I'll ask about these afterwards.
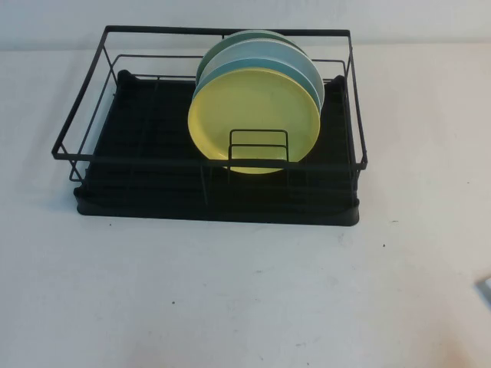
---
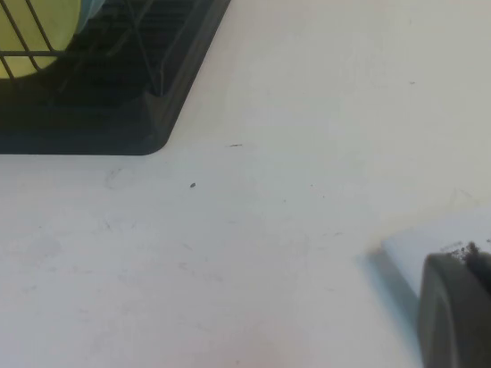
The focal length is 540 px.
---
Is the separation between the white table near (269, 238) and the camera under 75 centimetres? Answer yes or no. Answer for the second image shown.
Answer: yes
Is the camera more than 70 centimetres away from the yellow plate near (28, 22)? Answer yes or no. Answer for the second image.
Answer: no
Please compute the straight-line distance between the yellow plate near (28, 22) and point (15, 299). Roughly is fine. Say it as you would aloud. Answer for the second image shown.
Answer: twenty-four centimetres
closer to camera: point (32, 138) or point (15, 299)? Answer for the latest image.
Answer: point (15, 299)
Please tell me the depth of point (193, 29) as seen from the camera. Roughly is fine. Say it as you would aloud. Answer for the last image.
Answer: forty-five centimetres
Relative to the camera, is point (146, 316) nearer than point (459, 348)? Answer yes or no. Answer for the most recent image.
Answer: no
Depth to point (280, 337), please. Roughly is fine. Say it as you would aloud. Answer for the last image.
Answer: twenty-five centimetres
